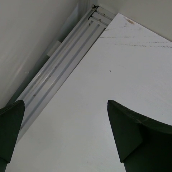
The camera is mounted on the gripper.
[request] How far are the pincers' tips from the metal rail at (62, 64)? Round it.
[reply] The Euclidean distance from the gripper fingertips to the metal rail at (62, 64) is 36 centimetres.
